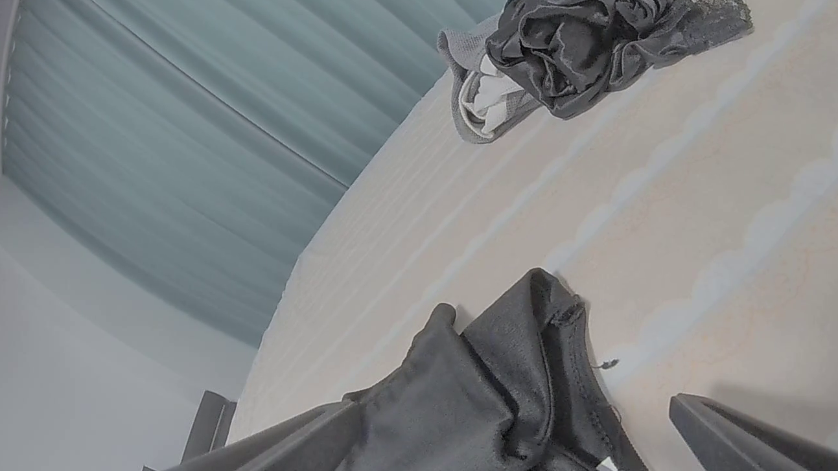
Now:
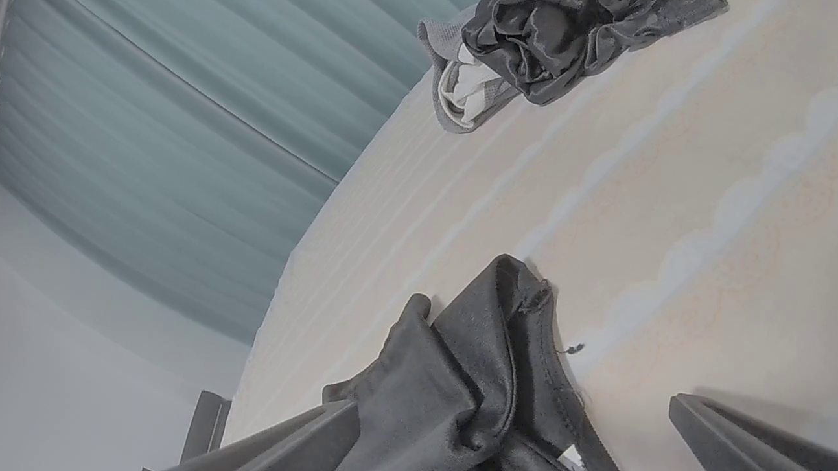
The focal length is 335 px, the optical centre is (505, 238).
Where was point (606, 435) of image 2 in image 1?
[642, 447]
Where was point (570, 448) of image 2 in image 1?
[607, 460]
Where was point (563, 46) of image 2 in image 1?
[589, 62]
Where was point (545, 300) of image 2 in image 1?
[577, 314]
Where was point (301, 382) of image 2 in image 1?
[313, 387]
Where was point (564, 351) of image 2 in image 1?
[598, 366]
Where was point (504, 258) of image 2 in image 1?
[537, 271]
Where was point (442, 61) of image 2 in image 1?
[462, 71]
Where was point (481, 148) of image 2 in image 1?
[502, 160]
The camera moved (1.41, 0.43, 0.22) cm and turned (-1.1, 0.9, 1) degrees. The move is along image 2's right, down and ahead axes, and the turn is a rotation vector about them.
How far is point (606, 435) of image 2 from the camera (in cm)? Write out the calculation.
In image 1: (642, 447)
Lens distortion: too large to triangulate
Estimated depth ≈ 10.6 cm
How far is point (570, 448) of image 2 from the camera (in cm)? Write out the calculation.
In image 1: (607, 460)
Lens distortion: too large to triangulate
Estimated depth ≈ 10.9 cm
